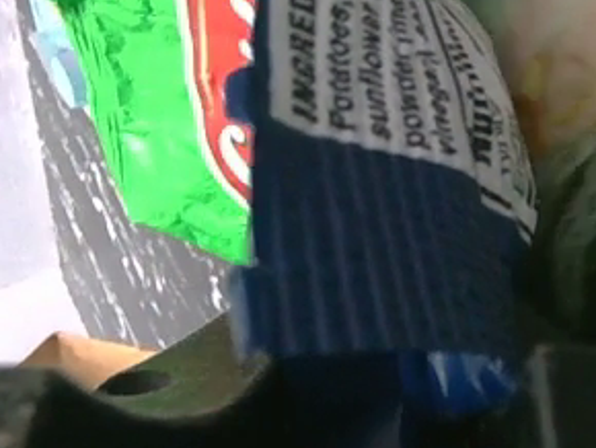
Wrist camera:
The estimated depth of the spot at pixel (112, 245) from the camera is 648 millimeters.
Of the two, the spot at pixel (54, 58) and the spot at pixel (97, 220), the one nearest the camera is the spot at pixel (54, 58).
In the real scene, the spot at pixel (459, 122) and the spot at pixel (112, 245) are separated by 587 millimeters, point to point.
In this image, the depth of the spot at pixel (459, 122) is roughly 82 millimeters.
